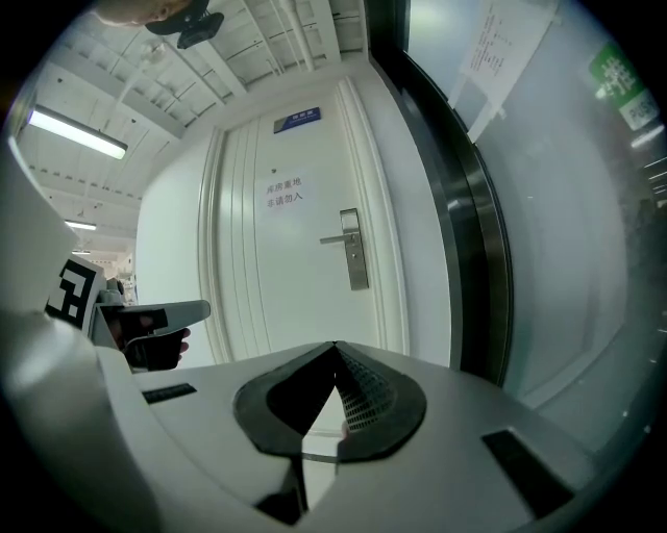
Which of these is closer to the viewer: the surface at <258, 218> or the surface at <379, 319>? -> surface at <379, 319>
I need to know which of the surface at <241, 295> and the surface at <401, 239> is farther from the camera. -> surface at <241, 295>
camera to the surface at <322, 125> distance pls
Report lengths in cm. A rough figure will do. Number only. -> 68
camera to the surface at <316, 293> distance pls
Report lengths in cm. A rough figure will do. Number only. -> 65
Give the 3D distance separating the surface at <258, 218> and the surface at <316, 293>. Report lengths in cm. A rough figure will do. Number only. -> 47
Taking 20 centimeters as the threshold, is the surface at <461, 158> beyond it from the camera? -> Yes.
